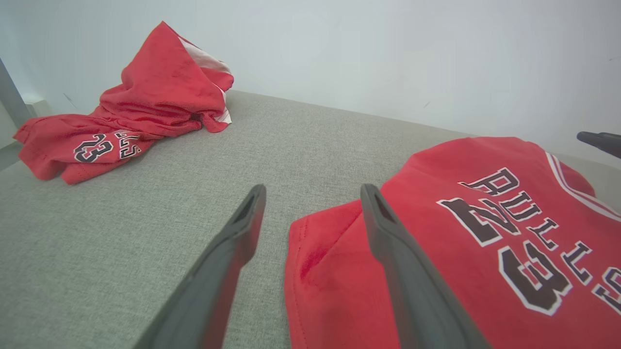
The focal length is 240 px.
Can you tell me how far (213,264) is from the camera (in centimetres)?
6.8

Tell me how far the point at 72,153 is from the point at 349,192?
27.4cm

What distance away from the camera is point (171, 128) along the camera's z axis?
10.55 inches

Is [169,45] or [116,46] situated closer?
[169,45]

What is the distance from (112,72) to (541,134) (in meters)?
1.196

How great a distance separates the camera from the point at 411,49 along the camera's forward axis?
0.538m

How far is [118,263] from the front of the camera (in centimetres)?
16.6

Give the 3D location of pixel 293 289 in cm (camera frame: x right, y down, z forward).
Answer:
(-1.3, 7.3, 16.3)

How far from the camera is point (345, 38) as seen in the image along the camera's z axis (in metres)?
0.538

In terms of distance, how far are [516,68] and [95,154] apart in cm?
80.9

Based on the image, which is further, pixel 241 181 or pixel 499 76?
pixel 499 76

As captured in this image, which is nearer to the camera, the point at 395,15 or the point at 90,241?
the point at 90,241

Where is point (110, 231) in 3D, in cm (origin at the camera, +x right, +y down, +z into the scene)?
(-16.4, 3.7, 18.2)

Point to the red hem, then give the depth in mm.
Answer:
(292, 279), 169 mm

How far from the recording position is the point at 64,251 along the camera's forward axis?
167 millimetres

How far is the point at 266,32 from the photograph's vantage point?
21.43 inches

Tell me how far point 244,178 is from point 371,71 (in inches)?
18.99

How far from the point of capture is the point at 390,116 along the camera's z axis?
0.628 m
